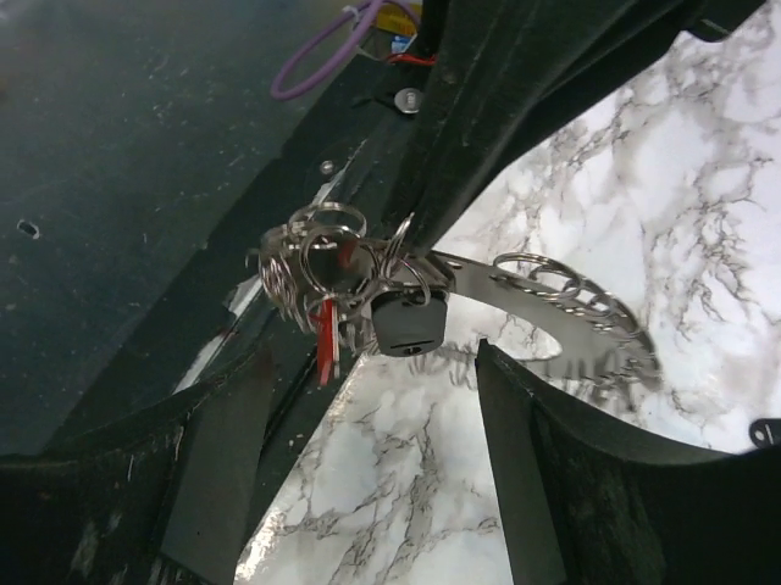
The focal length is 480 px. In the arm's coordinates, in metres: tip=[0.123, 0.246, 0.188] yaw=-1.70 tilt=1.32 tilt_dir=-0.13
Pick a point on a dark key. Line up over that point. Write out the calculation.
Dark key: at (408, 328)
Going straight down, the gripper lands at: (374, 358)
Offset right in the picture: about 0.010 m
Offset up in the picture: about 0.002 m
Picture right, in the arm's axes = (cos(yaw), sin(yaw)) = (cos(-1.70), sin(-1.70)) = (-0.129, -0.992)
Picture up, in the arm's axes = (-sin(yaw), cos(yaw)) = (0.992, -0.129)
Move = offset right * picture right + offset up * picture up = 0.010 * (-0.129, -0.992) + 0.002 * (0.992, -0.129) = (0.001, -0.010) m
Target = tip + move = (0.123, 0.246) + (0.001, -0.010) = (0.124, 0.236) m
Length of the move = sqrt(0.001^2 + (-0.010)^2) = 0.010 m
Already lined up (within 0.02 m)? 0.010 < 0.02, so yes
